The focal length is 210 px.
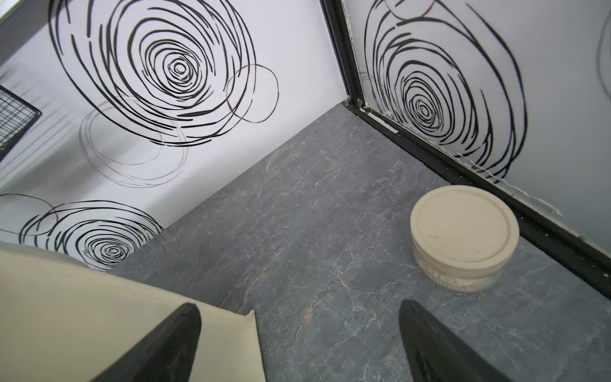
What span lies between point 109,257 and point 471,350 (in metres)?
0.810

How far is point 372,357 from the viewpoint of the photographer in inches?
8.95

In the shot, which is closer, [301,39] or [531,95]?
[531,95]

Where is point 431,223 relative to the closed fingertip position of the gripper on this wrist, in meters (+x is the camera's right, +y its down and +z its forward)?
(0.126, -0.021, 0.108)

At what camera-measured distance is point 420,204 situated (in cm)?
21.8

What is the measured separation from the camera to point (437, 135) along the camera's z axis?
0.368m

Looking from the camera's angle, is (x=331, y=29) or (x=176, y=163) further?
(x=176, y=163)

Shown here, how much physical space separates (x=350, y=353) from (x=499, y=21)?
1.117 feet

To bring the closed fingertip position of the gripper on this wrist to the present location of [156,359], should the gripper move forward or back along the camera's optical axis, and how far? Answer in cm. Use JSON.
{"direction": "back", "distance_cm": 2.8}

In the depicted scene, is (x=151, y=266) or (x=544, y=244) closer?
(x=544, y=244)

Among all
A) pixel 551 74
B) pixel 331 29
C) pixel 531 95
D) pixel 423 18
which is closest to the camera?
pixel 551 74

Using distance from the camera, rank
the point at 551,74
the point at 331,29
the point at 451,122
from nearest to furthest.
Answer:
the point at 551,74, the point at 451,122, the point at 331,29

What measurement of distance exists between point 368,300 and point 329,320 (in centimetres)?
5.4

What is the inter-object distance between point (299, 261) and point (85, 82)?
0.481 meters

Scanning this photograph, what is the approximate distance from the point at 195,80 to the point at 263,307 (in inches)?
16.49

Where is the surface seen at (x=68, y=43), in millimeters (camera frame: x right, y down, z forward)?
(-377, -224, 349)

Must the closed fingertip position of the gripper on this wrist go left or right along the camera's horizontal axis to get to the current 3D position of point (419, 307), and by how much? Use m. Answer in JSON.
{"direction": "right", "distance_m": 0.047}

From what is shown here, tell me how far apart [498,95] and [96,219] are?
80.6 cm

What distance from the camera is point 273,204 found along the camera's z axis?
0.430 meters

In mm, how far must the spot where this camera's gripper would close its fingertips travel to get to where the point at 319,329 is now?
204

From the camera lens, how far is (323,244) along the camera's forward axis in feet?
1.081

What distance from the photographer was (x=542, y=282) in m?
0.201

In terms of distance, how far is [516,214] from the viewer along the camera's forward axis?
27.7 centimetres

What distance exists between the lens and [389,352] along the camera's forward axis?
223 mm

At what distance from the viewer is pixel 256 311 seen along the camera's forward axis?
1.043 feet

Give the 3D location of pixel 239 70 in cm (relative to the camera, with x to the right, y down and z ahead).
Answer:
(-12.4, -23.5, 44.8)

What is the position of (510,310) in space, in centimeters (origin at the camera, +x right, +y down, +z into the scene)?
(19.9, 10.5, 20.0)
